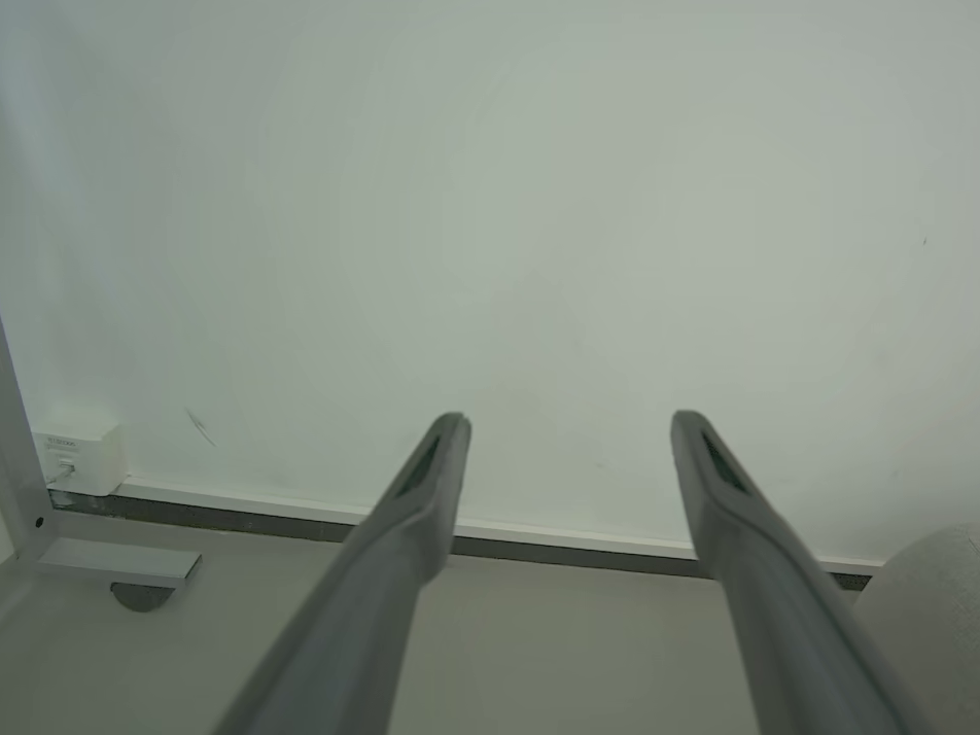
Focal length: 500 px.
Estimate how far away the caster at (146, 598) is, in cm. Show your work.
Physical size ≈ 6.0 cm
Endpoints: (113, 595), (165, 601)
Size in the image = sqrt((165 - 113)^2 + (601 - 595)^2) = 52 px
Depth = focal length * physical size / size in the image = 500 * 6.0 / 52 = 57.7 cm
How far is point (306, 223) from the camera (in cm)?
55.6
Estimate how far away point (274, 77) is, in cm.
49.2
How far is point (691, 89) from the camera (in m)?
0.53
